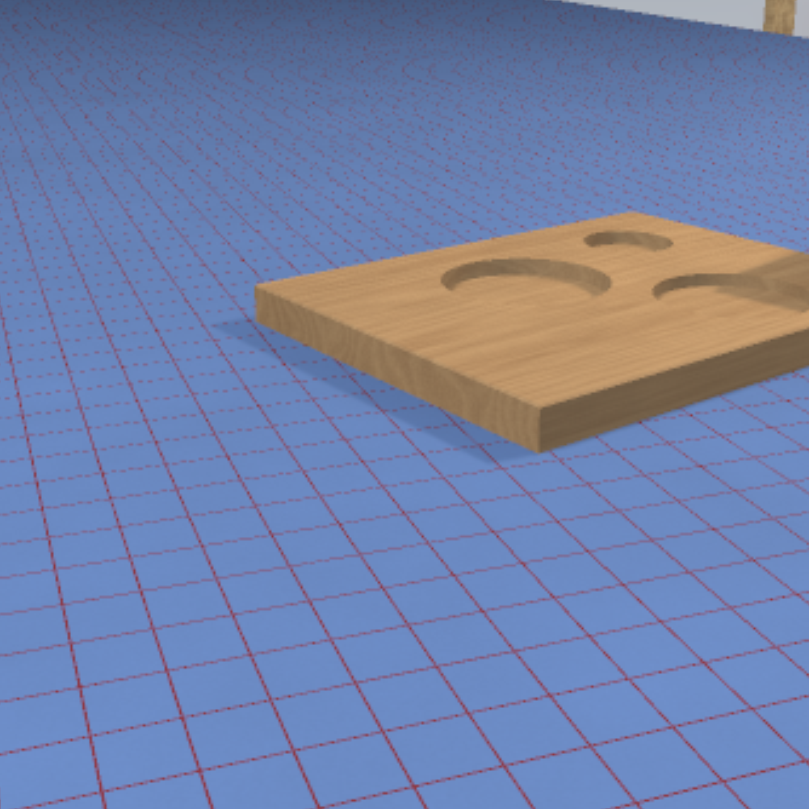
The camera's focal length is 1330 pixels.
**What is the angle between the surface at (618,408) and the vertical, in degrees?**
0

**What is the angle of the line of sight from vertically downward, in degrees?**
69

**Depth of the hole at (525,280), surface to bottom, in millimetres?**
5

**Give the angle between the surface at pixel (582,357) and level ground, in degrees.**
0

